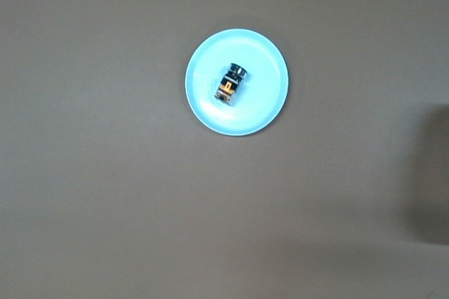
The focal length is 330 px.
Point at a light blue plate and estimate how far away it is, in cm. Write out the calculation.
Location: (259, 99)
Edges: (236, 29), (236, 135)
Size in pixels = 135 − 29 = 106 px
True size ≈ 18.6 cm
Depth = focal length × true size ÷ size in pixels = 330 × 18.6 ÷ 106 = 57.9 cm
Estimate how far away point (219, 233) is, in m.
0.645
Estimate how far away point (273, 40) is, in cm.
58.5
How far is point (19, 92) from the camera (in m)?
0.634
